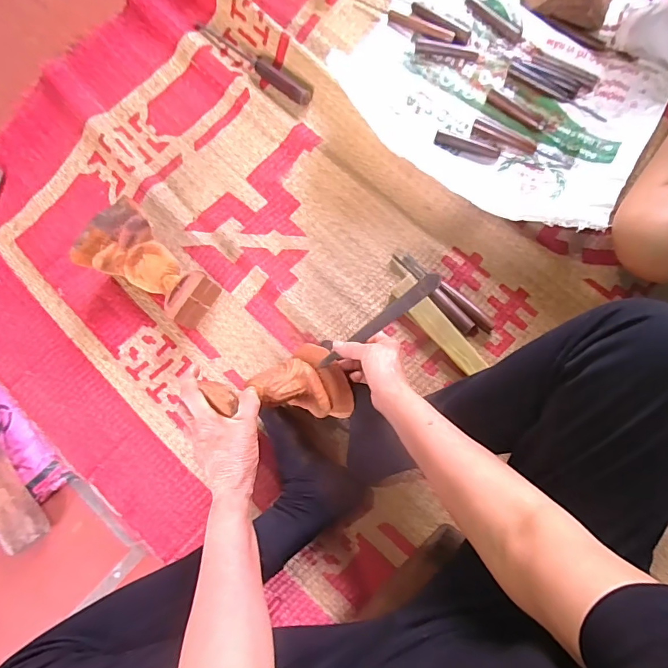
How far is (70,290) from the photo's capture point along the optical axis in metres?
0.73

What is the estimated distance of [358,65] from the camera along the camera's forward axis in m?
0.72

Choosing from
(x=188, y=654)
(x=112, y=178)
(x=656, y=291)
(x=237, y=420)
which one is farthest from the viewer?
(x=112, y=178)

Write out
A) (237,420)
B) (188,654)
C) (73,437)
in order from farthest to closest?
(73,437) > (237,420) > (188,654)

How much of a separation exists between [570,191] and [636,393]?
43.8 cm

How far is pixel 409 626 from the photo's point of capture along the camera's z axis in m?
0.40

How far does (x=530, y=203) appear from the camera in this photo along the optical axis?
641mm

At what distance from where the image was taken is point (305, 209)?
727mm

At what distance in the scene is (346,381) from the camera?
581mm

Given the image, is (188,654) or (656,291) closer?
(188,654)

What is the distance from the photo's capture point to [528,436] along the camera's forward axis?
1.274 feet

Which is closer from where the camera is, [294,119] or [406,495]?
[406,495]

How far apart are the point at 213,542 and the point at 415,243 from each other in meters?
0.49

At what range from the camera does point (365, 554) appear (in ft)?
2.01

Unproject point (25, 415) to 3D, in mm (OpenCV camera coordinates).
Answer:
(-455, 127, 704)

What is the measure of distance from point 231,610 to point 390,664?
0.14 metres

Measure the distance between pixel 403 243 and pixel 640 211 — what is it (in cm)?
31.7

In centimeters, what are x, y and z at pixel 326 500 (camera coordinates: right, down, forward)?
(-0.6, 22.4, 57.8)

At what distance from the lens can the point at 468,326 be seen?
635 millimetres

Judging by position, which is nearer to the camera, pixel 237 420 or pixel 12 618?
pixel 237 420

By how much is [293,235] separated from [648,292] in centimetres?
55.1

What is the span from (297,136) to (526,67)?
37.8cm

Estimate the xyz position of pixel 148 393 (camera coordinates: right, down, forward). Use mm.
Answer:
(-274, 93, 692)
